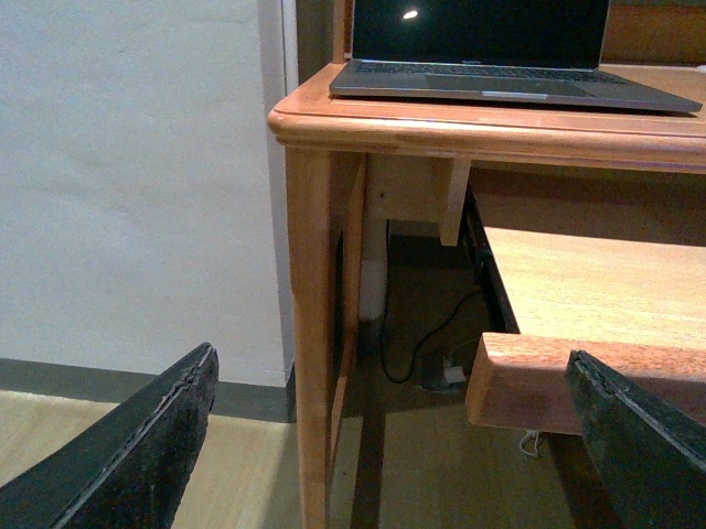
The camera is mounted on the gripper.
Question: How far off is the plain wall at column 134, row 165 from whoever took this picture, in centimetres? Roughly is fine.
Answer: Close to 67 centimetres.

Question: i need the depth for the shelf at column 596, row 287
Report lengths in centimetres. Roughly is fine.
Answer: Roughly 28 centimetres from the viewpoint.

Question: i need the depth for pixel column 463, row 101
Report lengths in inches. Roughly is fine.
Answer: About 14 inches.

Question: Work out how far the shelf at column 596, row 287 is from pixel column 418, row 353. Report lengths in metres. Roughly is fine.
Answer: 0.88 metres or so.

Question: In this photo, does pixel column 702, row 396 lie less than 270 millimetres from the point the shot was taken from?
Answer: yes

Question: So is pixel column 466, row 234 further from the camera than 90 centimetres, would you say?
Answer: no

